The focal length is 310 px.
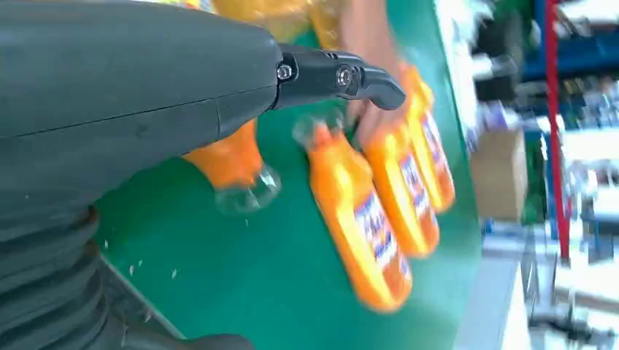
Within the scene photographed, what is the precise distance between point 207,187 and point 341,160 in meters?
0.16

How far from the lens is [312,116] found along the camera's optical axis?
0.42 meters

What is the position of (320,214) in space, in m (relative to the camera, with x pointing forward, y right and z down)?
(0.429, 0.009, 0.051)

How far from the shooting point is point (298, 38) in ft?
1.31

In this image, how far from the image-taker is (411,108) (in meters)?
0.51

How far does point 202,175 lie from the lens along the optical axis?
0.30m

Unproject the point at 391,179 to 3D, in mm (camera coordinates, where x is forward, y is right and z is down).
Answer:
(468, 115, 4)

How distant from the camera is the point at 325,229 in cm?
43.5

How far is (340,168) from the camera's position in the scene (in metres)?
0.38

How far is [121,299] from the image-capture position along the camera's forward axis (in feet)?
0.81

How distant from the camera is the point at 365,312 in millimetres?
500

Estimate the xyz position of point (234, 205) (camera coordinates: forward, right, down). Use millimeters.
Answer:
(326, -83, 30)

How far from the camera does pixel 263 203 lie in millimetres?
356
